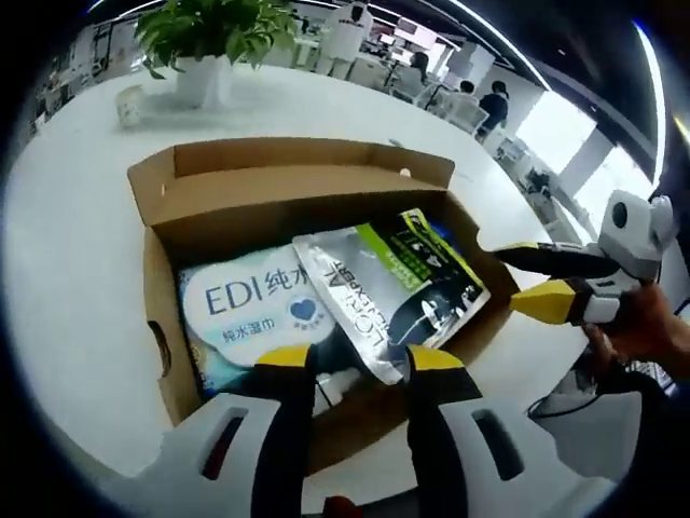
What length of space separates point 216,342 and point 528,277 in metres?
0.542

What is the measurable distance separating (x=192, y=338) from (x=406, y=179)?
0.270m

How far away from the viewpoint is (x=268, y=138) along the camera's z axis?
0.247 metres

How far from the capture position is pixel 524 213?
64.0 centimetres

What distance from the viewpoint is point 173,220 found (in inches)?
4.17

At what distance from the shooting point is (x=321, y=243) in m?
0.167

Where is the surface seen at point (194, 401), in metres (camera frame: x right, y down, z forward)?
(-0.086, 0.080, 0.079)

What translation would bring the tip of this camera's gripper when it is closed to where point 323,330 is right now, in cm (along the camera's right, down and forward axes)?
(-1.6, -0.2, 0.9)

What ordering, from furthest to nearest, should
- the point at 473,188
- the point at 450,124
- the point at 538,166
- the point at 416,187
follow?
the point at 538,166 > the point at 450,124 > the point at 473,188 > the point at 416,187

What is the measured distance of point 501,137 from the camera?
3403 millimetres

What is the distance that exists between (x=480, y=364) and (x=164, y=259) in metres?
0.332

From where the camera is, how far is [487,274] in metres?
0.222

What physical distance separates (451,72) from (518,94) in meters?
2.616

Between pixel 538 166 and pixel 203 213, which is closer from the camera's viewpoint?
pixel 203 213

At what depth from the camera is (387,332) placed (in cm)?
14.0

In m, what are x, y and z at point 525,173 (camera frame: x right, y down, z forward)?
(3.557, -1.630, 3.590)

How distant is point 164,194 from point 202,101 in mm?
366

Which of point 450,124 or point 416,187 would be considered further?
point 450,124

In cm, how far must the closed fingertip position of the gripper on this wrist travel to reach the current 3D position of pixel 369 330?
1.8

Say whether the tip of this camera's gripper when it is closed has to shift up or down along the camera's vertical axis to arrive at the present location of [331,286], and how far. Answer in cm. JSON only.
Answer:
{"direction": "up", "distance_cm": 2.7}

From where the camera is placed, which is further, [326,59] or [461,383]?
[326,59]

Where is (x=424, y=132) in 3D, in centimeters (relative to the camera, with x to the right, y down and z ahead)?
(23.2, -39.8, 66.8)

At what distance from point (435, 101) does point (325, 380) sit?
4.014 meters

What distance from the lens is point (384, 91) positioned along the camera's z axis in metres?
2.449

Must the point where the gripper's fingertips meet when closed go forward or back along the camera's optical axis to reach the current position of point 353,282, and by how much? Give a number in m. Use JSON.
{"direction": "forward", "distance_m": 0.033}

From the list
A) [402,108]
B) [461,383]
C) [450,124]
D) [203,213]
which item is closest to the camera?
[461,383]

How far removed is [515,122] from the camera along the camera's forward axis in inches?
148.81
